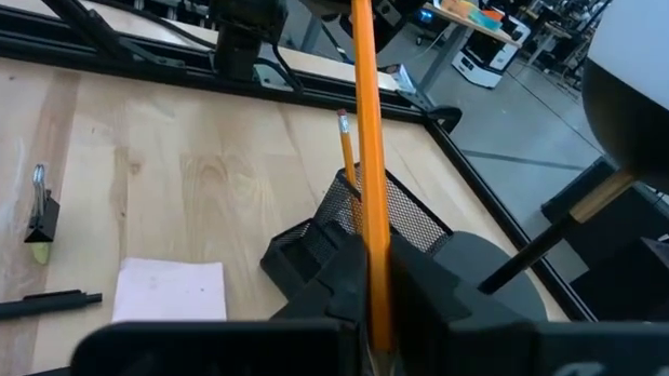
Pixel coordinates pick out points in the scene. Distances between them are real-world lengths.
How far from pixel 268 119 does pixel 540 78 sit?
5307mm

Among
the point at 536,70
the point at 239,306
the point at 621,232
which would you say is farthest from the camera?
the point at 536,70

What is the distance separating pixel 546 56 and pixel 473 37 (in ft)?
5.374

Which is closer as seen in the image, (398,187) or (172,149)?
(398,187)

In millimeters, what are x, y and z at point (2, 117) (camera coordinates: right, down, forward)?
(-297, -63, 315)

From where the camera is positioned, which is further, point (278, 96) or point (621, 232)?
point (621, 232)

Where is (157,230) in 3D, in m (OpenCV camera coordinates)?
(-0.152, 0.037, 0.300)

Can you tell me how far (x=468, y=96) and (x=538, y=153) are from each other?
856mm

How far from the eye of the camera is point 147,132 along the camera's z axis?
0.373m

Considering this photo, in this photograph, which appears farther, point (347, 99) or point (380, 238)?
point (347, 99)

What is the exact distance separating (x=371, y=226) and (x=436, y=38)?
4175 millimetres

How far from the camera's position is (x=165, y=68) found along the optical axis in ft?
1.409

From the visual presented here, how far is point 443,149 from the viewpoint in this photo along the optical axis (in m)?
0.625

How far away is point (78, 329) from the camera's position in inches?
9.03

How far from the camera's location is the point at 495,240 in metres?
0.496

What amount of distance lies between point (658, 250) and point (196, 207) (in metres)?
1.916

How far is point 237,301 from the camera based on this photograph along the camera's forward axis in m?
0.285

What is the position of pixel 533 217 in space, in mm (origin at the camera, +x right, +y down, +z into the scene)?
(1322, 197, 2289)

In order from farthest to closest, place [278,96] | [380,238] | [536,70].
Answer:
[536,70]
[278,96]
[380,238]

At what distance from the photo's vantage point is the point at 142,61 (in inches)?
16.35

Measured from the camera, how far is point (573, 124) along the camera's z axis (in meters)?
4.055

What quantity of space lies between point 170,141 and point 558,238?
0.401 meters

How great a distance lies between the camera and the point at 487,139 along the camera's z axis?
288.3 centimetres
